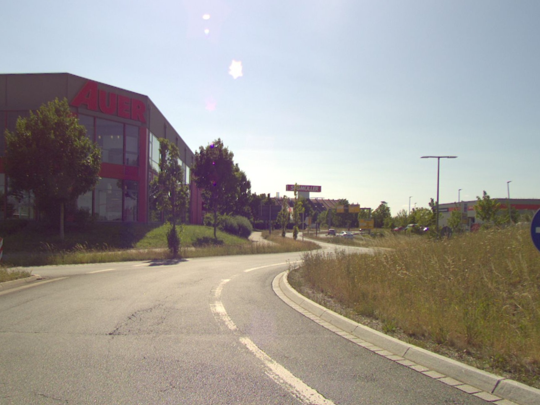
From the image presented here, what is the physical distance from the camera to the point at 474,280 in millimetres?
8427

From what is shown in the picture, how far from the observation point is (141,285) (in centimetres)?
1050

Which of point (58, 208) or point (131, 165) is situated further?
point (131, 165)

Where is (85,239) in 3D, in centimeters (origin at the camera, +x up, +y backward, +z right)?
(-226, -2481, -1153)

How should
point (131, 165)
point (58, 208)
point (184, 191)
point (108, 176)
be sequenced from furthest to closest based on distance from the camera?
1. point (131, 165)
2. point (108, 176)
3. point (58, 208)
4. point (184, 191)

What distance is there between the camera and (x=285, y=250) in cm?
2715

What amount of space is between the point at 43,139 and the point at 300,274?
673 inches

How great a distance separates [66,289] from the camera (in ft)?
32.0

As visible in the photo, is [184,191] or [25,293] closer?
[25,293]

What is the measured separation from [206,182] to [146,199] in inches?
252

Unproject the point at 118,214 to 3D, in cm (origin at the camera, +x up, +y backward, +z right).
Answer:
(-101, -3561, -1339)

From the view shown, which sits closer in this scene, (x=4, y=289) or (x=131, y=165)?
(x=4, y=289)

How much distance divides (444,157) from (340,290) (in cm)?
2812

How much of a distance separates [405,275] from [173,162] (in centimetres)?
1476

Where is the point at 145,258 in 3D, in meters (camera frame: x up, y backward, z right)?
(-2.58, -19.09, -5.89)

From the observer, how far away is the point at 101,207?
31.3 meters

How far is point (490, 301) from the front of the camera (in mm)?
6968

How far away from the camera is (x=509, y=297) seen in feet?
23.5

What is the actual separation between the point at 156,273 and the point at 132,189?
30.2 metres

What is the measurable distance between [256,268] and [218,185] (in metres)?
18.6

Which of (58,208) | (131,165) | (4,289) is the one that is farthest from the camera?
(131,165)

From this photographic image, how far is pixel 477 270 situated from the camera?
349 inches

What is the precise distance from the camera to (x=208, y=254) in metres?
22.6
